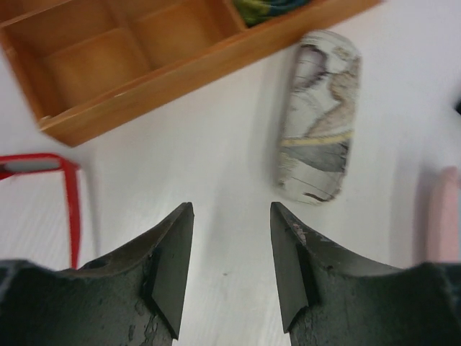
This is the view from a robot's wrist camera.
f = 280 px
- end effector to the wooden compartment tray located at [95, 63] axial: 16cm.
